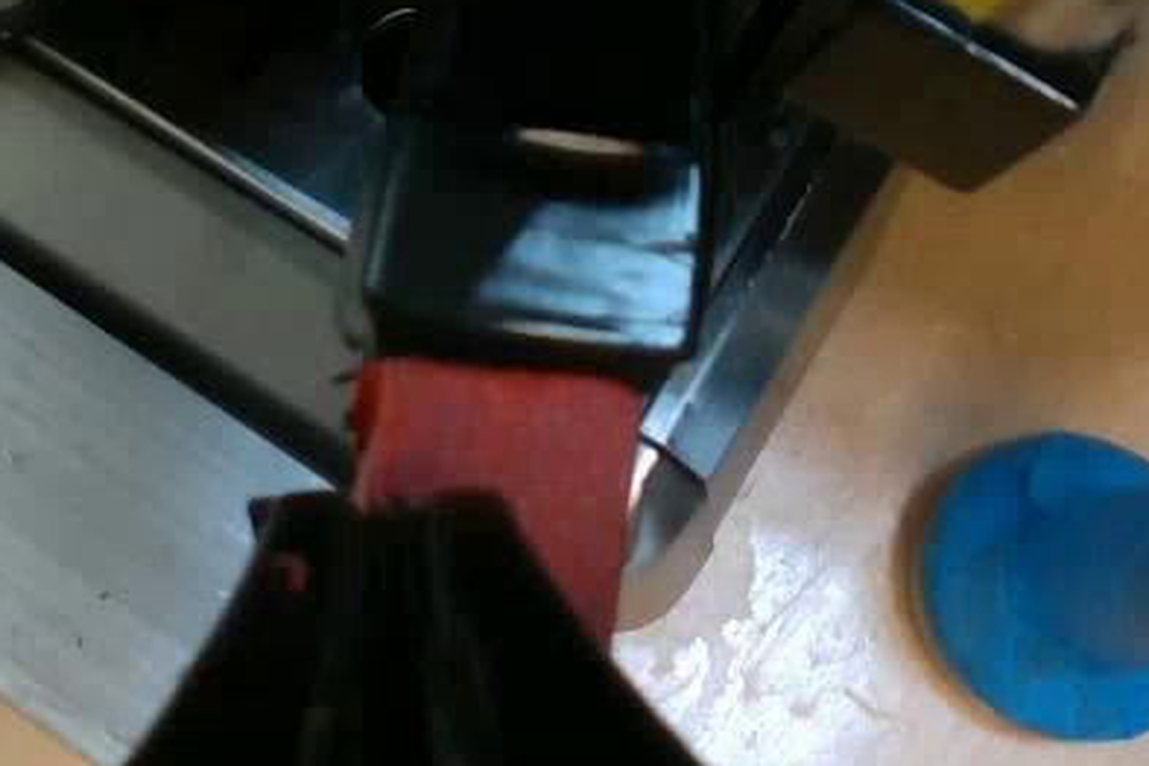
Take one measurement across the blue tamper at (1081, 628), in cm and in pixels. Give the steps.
True size ≈ 4.9 cm
Edge pixels: (1081, 437), (1081, 741)
Size in the image = 741 - 437 = 304 px
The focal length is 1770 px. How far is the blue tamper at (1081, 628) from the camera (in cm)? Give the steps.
Depth = focal length * true size / size in the image = 1770 * 4.9 / 304 = 28.5 cm
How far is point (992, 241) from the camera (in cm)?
32.2
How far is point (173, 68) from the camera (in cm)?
26.2
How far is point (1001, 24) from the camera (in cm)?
9.0
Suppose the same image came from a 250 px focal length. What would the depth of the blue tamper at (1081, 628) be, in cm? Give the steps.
Depth = focal length * true size / size in the image = 250 * 4.9 / 304 = 4.0 cm
